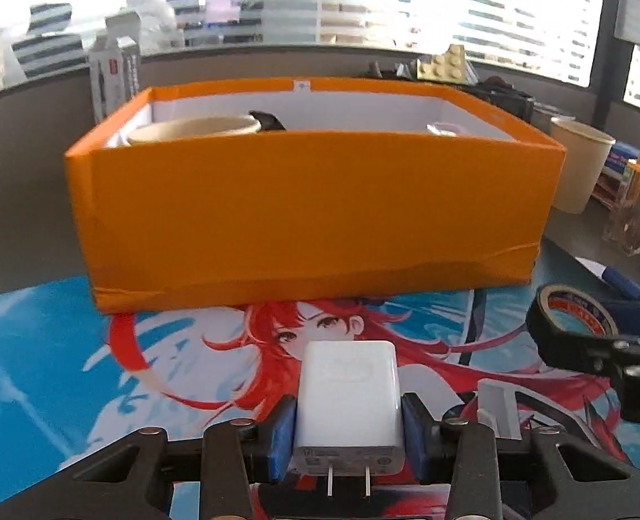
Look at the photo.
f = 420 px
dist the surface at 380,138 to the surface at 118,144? 7.1 inches
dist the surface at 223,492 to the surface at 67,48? 20.6 inches
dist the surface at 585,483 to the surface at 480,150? 7.3 inches
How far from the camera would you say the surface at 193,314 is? 9.4 inches
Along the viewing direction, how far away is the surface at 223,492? 2.6 inches
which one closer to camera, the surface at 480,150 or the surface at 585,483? The surface at 585,483
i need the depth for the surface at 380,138 7.8 inches
